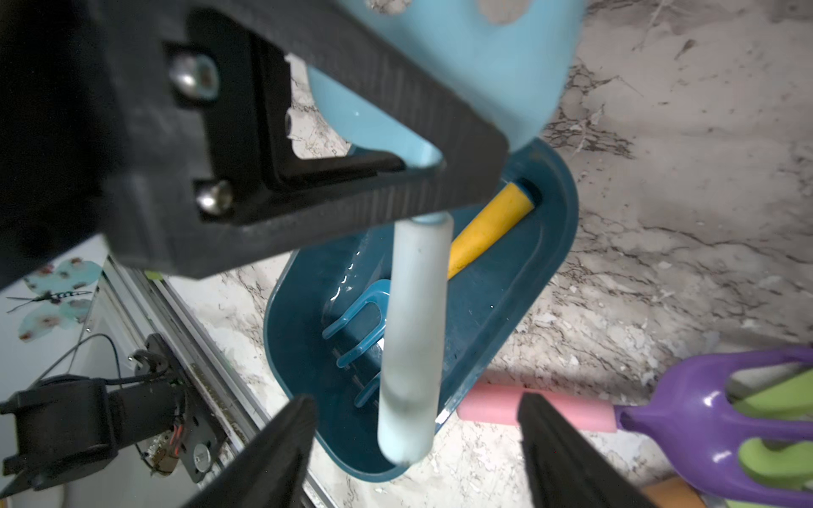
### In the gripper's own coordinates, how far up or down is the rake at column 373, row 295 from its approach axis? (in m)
0.062 meters down.

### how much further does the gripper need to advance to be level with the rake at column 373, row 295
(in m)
0.156 meters.

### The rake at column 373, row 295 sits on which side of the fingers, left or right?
Left.

